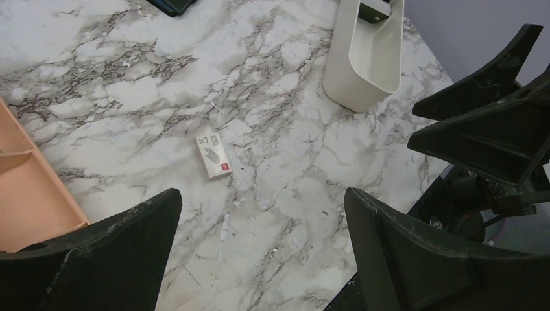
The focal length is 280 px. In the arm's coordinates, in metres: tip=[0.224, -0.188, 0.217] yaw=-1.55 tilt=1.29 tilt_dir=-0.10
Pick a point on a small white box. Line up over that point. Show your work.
Small white box: at (209, 142)
Spot straight below the gripper: (198, 238)
Offset right in the image ≈ -0.002 m
Offset up in the image ≈ 0.112 m
Image right, in the arm's axes = (cos(yaw), sin(yaw)) = (cos(-1.55), sin(-1.55)) = (0.021, -1.000)
Image up, in the arm's axes = (-sin(yaw), cos(yaw)) = (1.000, 0.021)
Move = offset right × image right + offset up × image up = -0.002 × (0.021, -1.000) + 0.112 × (1.000, 0.021) = (0.112, 0.004) m
New position = tip + move = (0.224, -0.188) + (0.112, 0.004) = (0.336, -0.184) m
Distance to move = √(0.112² + 0.004²) = 0.112 m
Already lined up (within 0.02 m)? 0.112 ≥ 0.02, so no
